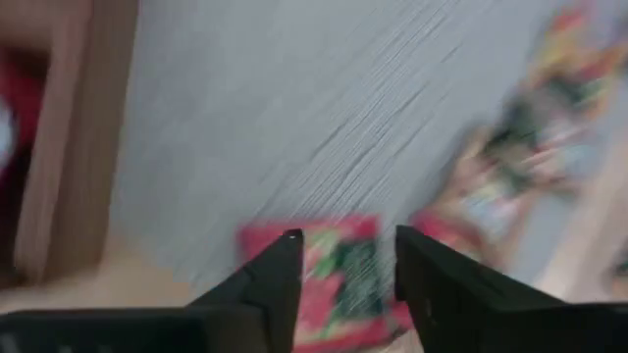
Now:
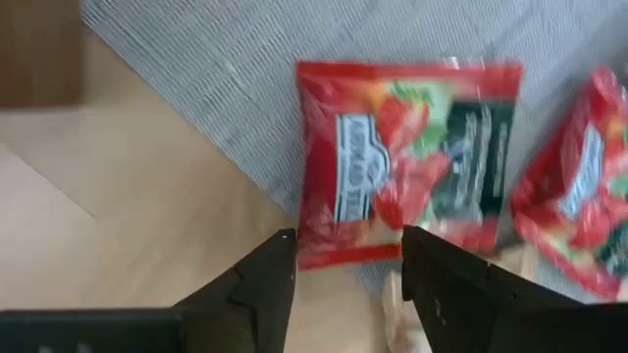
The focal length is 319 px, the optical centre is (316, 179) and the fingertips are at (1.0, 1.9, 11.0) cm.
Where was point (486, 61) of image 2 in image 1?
[353, 213]
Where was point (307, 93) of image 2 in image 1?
[244, 245]
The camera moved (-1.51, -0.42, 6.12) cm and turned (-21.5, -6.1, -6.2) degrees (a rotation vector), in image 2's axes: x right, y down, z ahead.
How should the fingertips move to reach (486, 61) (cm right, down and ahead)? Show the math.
In image 1: (353, 213)
Lens distortion: small
Without the rotation = (353, 213) rotated by (21.5, 6.1, 6.2) degrees = (393, 97)
Parallax in x = 393 - 486 = -93 px
Pixels from centre = 393 - 316 = 77 px
Depth = (focal length * move right - pixels from centre * move ahead) / parallax = (319 * (-1.51) - 77 * 6.12) / (-93) = (-481.69 - 471.24) / (-93) = -952.93 / (-93) = 10.2 cm
Right of the camera = (x - centre x) * depth / focal length = (486 - 316) * 10.2 / 319 = 5.4 cm
Down from the camera = (y - centre y) * depth / focal length = (61 - 179) * 10.2 / 319 = -3.8 cm
From the fingertips = (right, down, depth) - fingertips = (5.4, -3.8, 10.2) - (1.0, 1.9, 11.0) = (4.4, -5.7, -0.8) cm
Between the fingers? no
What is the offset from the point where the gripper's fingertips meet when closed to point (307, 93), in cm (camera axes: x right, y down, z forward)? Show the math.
In image 1: (244, 245)
Lens distortion: small
Without the rotation = (244, 245) rotated by (21.5, 6.1, 6.2) degrees = (279, 118)
Parallax in x = 279 - 307 = -28 px
Pixels from centre = 279 - 316 = -37 px
Depth = (focal length * move right - pixels from centre * move ahead) / parallax = (319 * (-1.51) - (-37) * 6.12) / (-28) = (-481.69 - (-226.44)) / (-28) = -255.25 / (-28) = 9.1 cm
Right of the camera = (x - centre x) * depth / focal length = (307 - 316) * 9.1 / 319 = -0.3 cm
Down from the camera = (y - centre y) * depth / focal length = (93 - 179) * 9.1 / 319 = -2.5 cm
From the fingertips = (right, down, depth) - fingertips = (-0.3, -2.5, 9.1) - (1.0, 1.9, 11.0) = (-1.3, -4.4, -1.9) cm
Between the fingers? no
